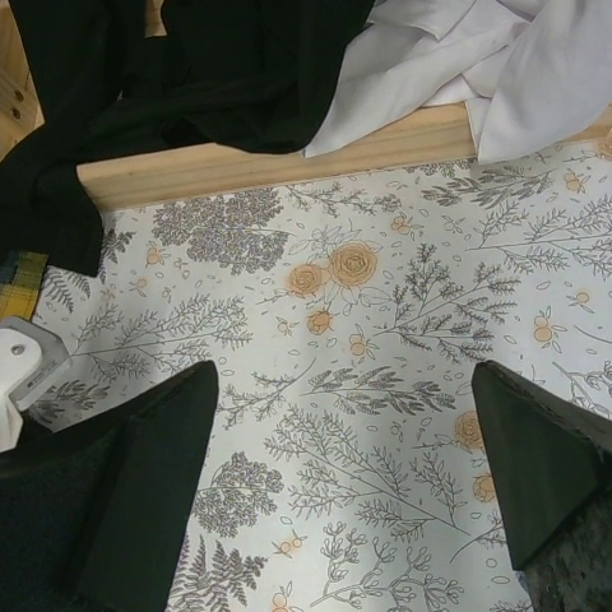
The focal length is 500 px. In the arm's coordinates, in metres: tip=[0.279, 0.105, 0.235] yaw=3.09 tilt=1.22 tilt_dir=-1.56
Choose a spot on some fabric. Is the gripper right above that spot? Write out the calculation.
Fabric: pixel (239, 75)
Going straight down, the gripper lands at: (396, 442)
Error right in the picture ≈ -0.130 m
Error up in the picture ≈ 0.318 m
Picture right, in the arm's axes = (cos(yaw), sin(yaw)) = (cos(3.09), sin(3.09)) = (-0.999, 0.052)
Picture up, in the arm's axes = (-sin(yaw), cos(yaw)) = (-0.052, -0.999)
Move = error right * picture right + error up * picture up = -0.130 * (-0.999, 0.052) + 0.318 * (-0.052, -0.999) = (0.113, -0.324) m
Target = tip + move = (0.279, 0.105) + (0.113, -0.324) = (0.392, -0.219) m
Length of the move = sqrt(0.113^2 + (-0.324)^2) = 0.343 m
Lined up (within 0.02 m)? 0.343 >= 0.02, so no
